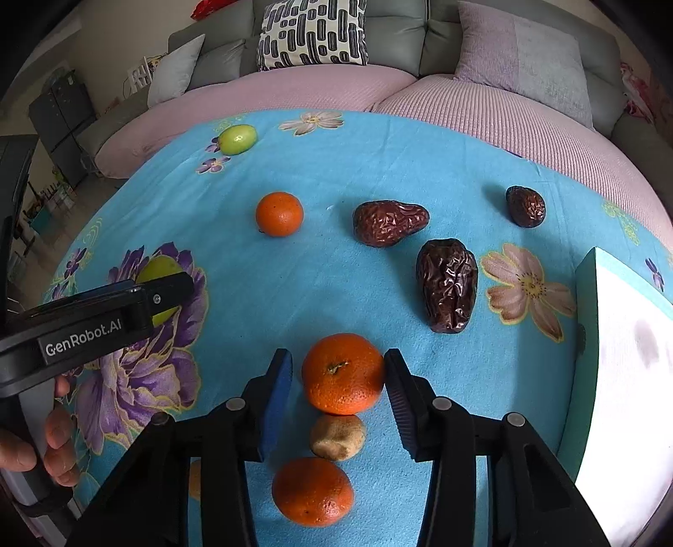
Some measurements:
Of the orange at x=342, y=369 and the blue flowered cloth, the one nearer the lens is the orange.
The distance from the camera to the green lemon at x=237, y=139 is 25.8 centimeters.
To fit around the orange at x=342, y=369, the fingers should spread 3.6 centimeters.
